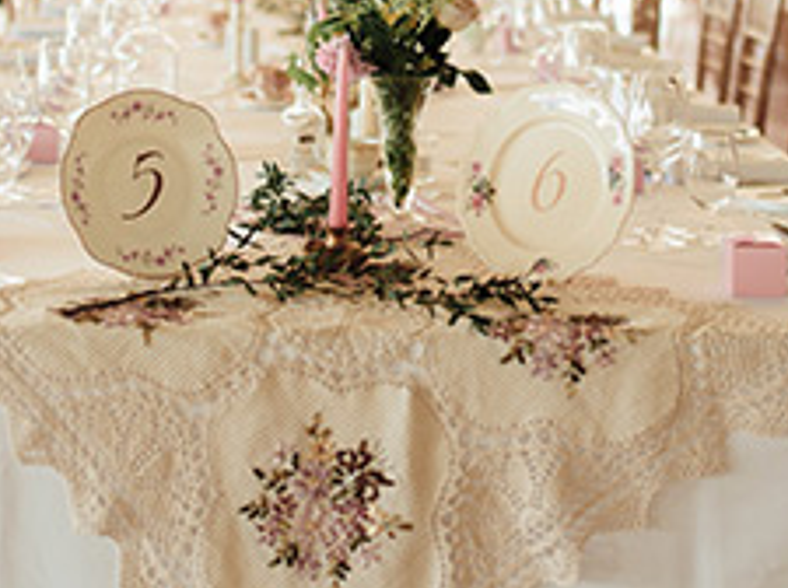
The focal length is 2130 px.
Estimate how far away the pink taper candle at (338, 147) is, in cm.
292.6
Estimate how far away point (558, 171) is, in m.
2.912
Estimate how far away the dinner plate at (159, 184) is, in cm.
289.5
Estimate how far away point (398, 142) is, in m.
3.189
